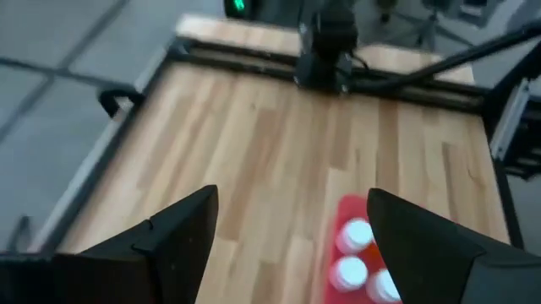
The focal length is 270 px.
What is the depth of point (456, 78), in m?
0.643
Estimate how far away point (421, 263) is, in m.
0.074
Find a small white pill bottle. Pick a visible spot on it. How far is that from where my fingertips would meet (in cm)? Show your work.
Where the fingertips would meet: at (297, 202), depth ≈ 11.0 cm
Small white pill bottle: at (356, 236), depth ≈ 38.7 cm
Forward = object depth − fingertip depth = 38.7 − 11.0 = 27.7 cm
Right of the fingertips ≈ 10.9 cm
Down from the fingertips ≈ 9.8 cm
Distance = √(forward² + right² + down²) = √(27.7² + 10.9² + 9.8²) = 31.3 cm
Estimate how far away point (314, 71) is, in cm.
59.4
